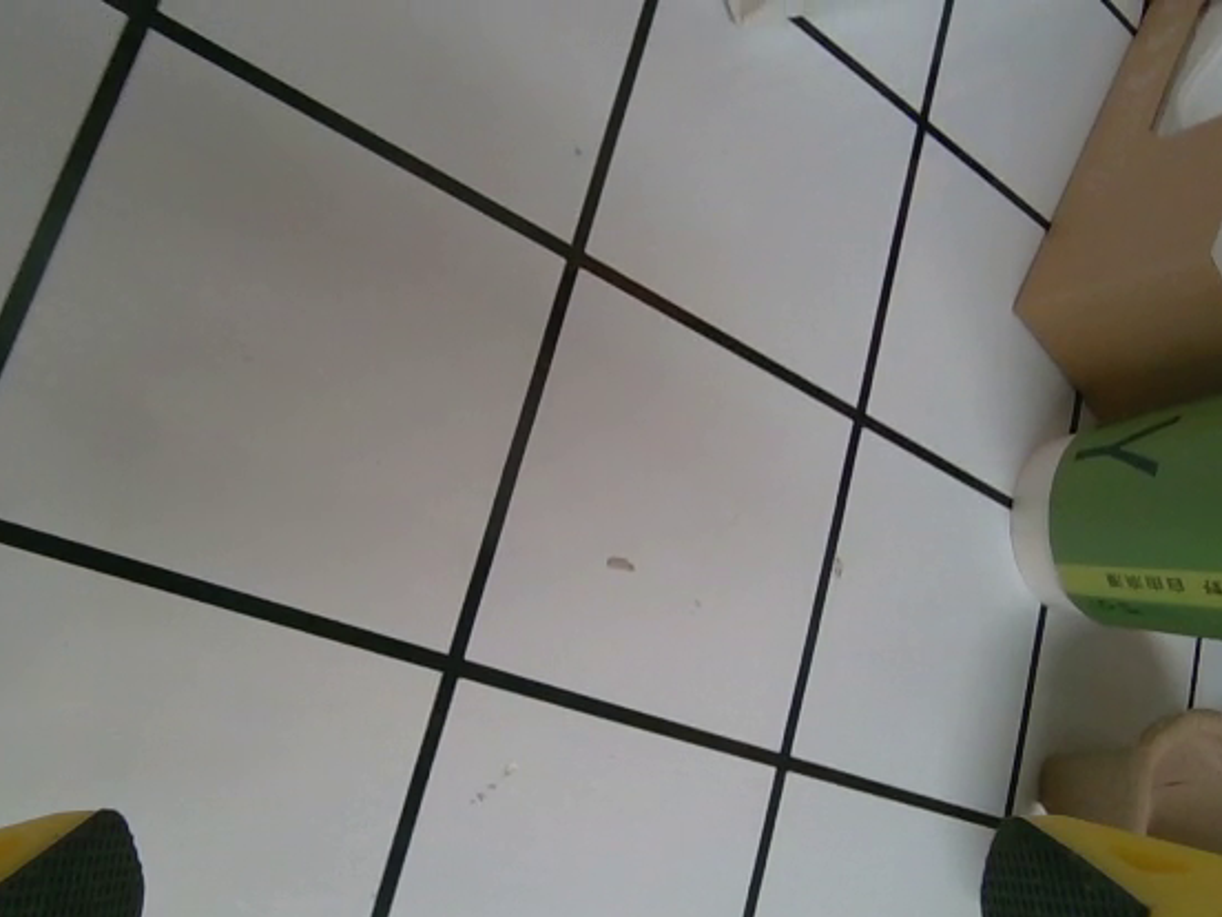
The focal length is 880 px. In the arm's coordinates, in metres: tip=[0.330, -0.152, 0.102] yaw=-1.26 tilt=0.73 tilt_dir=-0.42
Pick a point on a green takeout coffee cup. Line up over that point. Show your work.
Green takeout coffee cup: pixel (1136, 514)
Where the gripper would land: (318, 733)
Gap right in the image ~ 0.219 m
Gap up in the image ~ 0.050 m
Image right, in the arm's axes = (cos(yaw), sin(yaw)) = (cos(-1.26), sin(-1.26)) = (0.306, -0.952)
Image up, in the arm's axes = (-sin(yaw), cos(yaw)) = (0.952, 0.306)
Move = gap right * image right + gap up * image up = 0.219 * (0.306, -0.952) + 0.050 * (0.952, 0.306) = (0.115, -0.193) m
Goal = tip + move = (0.330, -0.152) + (0.115, -0.193) = (0.445, -0.345) m
Distance to move = sqrt(0.115**2 + (-0.193)**2) = 0.225 m
Lined up before moving (within 0.02 m)? 0.225 >= 0.02, so no
